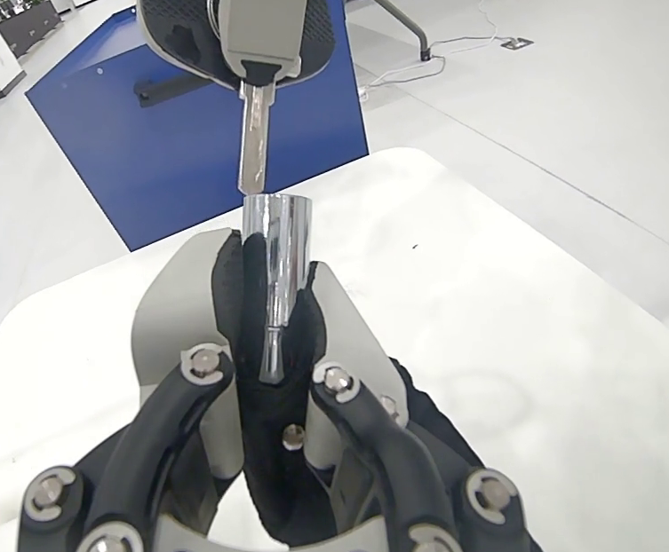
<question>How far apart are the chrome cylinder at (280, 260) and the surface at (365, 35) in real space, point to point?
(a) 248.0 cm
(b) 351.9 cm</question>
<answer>b</answer>
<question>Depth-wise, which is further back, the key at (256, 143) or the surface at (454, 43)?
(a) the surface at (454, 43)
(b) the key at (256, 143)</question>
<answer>a</answer>
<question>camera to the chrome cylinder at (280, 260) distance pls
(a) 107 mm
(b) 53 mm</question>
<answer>a</answer>
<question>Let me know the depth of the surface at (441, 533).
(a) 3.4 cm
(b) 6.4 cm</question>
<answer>b</answer>
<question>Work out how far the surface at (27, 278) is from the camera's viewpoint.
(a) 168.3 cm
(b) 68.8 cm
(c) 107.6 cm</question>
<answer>a</answer>
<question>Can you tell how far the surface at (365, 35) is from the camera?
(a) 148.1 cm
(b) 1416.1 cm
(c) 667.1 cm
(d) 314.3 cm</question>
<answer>d</answer>
